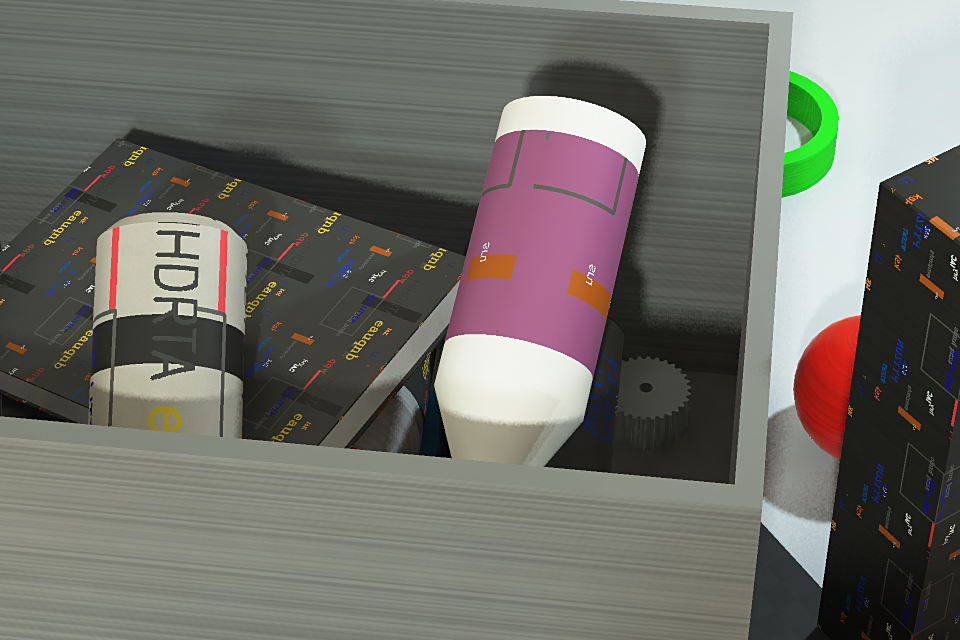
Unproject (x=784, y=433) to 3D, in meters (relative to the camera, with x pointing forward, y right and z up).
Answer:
(1.099, 0.152, -0.057)

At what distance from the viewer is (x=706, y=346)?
1.11 metres

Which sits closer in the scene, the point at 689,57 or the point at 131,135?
the point at 689,57

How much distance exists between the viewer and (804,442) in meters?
1.09

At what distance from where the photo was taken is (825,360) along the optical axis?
1.05 m

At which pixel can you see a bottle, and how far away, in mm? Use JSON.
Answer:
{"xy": [537, 280], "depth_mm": 856}

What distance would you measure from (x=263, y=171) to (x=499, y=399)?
0.906ft

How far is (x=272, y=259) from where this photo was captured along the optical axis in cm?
95.2

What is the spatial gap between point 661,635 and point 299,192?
0.35 metres

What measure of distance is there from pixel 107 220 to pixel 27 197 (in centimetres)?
13.4

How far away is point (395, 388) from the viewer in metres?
0.91

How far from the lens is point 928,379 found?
853 mm

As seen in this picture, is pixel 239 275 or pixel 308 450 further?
pixel 239 275

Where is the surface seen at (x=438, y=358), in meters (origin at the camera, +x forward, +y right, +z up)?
(1.135, -0.021, -0.020)

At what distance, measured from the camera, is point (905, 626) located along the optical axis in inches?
37.01

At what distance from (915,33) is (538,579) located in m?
0.65

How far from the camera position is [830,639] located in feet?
3.28

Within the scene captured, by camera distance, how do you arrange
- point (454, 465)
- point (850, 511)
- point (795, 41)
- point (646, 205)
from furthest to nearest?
point (795, 41) → point (646, 205) → point (850, 511) → point (454, 465)
